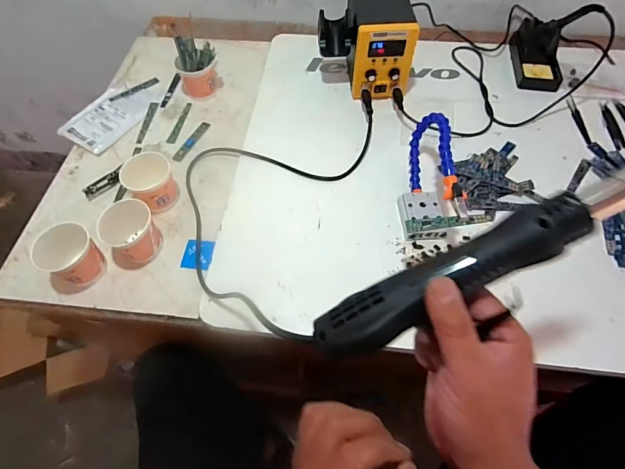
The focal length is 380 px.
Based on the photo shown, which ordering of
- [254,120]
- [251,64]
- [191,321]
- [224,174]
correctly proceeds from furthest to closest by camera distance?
[251,64], [254,120], [224,174], [191,321]

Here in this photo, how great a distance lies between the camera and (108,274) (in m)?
0.521

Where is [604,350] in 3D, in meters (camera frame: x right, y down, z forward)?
(0.350, 0.137, 0.472)

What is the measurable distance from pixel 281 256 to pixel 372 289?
27.1 centimetres

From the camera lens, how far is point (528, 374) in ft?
0.830

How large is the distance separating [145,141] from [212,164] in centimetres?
14.2

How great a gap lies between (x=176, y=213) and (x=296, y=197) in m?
0.186

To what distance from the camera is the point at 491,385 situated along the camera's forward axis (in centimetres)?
23.5

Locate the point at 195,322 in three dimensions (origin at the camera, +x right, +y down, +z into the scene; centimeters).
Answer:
(-15.2, 11.2, 49.4)

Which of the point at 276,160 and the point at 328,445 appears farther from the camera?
the point at 276,160

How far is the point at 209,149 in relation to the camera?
2.057 feet

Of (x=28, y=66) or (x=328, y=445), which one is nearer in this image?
(x=328, y=445)

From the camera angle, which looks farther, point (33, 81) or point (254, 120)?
point (33, 81)

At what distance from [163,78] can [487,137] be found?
608mm

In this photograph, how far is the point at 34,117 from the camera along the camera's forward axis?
119.2 centimetres

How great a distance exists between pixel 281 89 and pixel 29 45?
79.7 cm

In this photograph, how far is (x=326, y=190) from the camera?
0.574 metres

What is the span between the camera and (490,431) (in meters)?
0.231

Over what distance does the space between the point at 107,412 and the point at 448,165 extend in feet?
3.490

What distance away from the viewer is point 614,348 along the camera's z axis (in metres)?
0.470

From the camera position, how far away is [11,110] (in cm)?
117.6

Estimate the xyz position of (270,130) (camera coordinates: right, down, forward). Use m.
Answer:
(-0.075, -0.185, 0.651)

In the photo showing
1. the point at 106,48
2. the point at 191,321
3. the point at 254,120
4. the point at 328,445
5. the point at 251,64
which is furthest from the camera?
the point at 106,48
